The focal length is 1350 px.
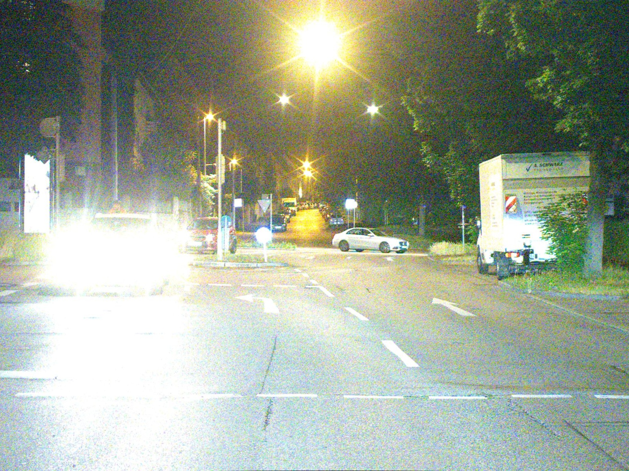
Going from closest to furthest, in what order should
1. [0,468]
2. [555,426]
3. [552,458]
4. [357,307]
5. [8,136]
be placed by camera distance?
[0,468]
[552,458]
[555,426]
[357,307]
[8,136]

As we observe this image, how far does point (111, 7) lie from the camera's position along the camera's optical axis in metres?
73.3

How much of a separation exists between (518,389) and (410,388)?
3.27ft

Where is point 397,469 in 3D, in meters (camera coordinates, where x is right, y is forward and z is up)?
(0.50, 8.21, -1.42)

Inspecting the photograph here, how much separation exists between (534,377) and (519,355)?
7.22 feet

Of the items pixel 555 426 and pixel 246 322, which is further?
pixel 246 322

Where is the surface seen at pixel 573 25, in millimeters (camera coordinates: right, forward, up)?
(6083, 31535, 4907)

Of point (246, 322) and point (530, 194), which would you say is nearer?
point (246, 322)

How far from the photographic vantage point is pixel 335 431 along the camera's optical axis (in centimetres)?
965

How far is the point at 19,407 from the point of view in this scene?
10.8 meters

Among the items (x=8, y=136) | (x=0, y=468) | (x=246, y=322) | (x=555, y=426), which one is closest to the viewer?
(x=0, y=468)

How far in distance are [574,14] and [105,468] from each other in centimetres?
2091

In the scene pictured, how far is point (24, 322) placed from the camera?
62.2ft

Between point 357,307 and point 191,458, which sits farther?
point 357,307

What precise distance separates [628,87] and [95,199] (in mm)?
44361

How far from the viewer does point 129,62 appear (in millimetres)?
69042

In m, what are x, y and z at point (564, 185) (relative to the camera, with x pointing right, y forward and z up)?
(5.86, 31.46, 1.16)

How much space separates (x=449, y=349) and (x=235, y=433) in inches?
268

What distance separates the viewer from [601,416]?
1068 cm

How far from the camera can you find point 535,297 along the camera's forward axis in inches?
1057

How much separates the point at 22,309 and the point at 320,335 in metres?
6.02

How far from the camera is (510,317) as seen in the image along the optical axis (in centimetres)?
2127

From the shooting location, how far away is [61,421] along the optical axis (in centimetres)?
1011
